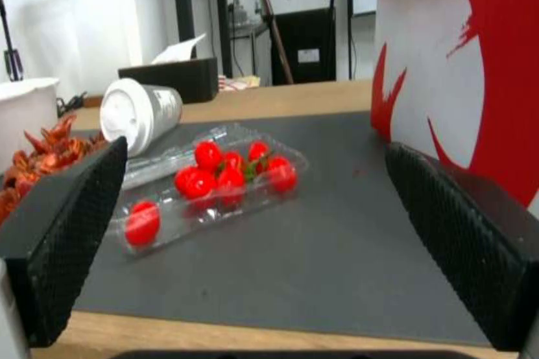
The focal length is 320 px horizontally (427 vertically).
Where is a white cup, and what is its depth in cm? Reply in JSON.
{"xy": [137, 112], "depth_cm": 45.5}
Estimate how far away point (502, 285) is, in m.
0.071
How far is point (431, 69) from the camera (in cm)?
27.6
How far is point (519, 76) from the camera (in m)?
0.192
